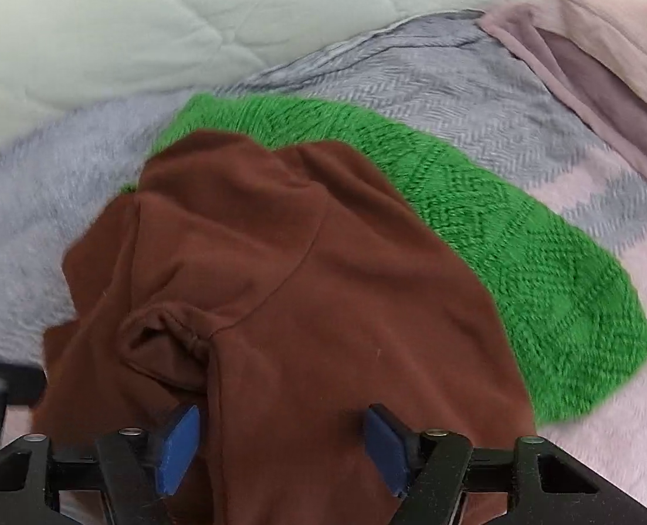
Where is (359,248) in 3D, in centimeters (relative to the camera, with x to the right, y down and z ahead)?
(1.7, -0.6, 20.1)

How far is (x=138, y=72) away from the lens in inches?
14.50

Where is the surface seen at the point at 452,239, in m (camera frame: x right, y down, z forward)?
(0.067, -0.013, 0.220)

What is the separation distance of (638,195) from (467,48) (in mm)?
251

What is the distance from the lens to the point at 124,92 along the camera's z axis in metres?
0.369

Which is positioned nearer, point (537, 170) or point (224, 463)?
point (224, 463)

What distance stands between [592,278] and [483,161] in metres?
0.138

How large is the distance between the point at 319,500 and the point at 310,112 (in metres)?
0.217

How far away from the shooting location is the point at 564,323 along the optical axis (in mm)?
213

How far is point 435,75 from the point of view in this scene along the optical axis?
1.339ft

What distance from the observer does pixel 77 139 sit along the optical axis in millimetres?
329

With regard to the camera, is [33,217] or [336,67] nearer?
[33,217]

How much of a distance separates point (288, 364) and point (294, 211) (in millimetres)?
76

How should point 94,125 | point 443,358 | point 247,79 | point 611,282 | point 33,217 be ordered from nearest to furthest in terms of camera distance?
point 443,358, point 611,282, point 33,217, point 94,125, point 247,79

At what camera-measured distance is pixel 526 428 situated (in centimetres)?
17.3

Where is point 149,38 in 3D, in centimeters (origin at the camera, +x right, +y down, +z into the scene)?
(-16.1, -22.2, 35.9)

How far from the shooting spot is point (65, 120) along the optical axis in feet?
1.125

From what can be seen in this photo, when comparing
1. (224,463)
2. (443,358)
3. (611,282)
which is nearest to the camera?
(224,463)

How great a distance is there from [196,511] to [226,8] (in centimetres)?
42.9

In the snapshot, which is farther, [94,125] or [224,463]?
[94,125]

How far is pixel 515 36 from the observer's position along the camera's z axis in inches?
17.46

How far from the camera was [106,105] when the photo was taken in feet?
1.166

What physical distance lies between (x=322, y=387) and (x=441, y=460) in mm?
89
